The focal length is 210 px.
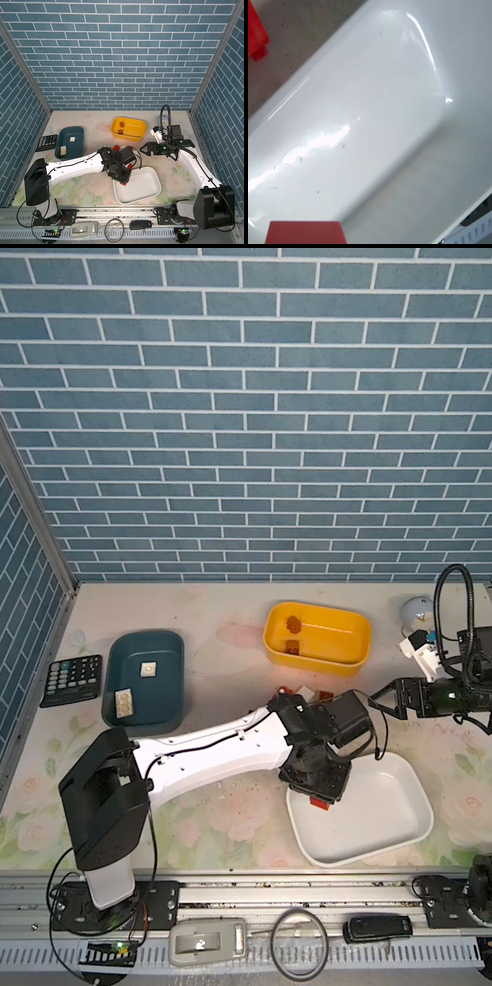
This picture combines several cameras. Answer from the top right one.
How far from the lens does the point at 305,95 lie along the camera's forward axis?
6.34 inches

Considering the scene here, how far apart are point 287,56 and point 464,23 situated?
0.125m

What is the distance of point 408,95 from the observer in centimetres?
21.3

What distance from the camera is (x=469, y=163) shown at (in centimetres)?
21.0

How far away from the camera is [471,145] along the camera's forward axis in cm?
21.7

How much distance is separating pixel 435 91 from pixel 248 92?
16.8 cm

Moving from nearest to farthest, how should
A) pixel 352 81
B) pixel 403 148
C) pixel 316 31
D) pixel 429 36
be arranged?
pixel 316 31
pixel 352 81
pixel 429 36
pixel 403 148

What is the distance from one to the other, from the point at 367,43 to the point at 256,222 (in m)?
0.170

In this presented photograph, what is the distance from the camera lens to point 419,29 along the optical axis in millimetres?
198

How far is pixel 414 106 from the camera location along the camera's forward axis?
21.8cm

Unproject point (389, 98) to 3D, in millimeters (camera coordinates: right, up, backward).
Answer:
(15, 18, -204)

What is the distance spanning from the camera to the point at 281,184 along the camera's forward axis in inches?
6.56

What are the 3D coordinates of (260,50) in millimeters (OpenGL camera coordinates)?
(-67, 42, -120)

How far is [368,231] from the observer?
20.3 cm

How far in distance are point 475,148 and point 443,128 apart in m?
0.031

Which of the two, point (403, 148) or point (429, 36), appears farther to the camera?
point (403, 148)

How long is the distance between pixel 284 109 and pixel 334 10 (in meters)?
0.078

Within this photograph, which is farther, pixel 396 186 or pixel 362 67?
pixel 396 186

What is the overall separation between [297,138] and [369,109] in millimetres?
69

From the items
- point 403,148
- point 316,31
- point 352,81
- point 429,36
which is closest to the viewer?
point 316,31

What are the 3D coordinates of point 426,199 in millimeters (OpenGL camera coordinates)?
(47, -65, -203)

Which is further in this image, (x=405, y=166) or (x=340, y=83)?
(x=405, y=166)

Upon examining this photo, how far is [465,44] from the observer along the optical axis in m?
0.189
